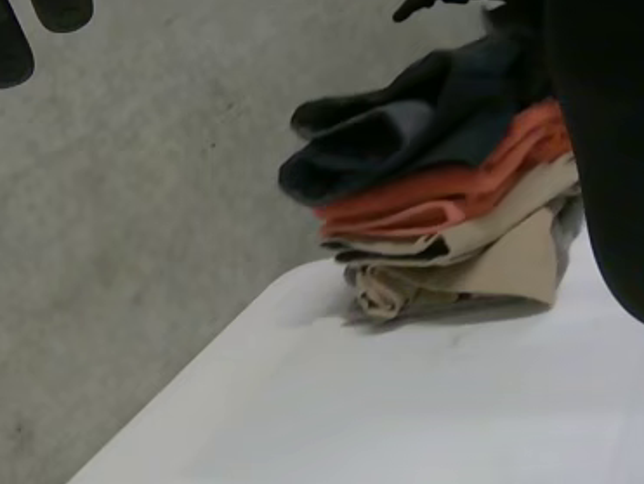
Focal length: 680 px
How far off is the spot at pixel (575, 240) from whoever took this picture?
639 mm.

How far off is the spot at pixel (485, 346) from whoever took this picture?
551 mm.

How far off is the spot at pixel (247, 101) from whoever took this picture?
1007 mm.

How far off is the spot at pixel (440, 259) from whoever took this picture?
562 mm.

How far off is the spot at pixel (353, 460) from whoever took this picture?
495 mm.

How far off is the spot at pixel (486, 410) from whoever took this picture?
479 mm.

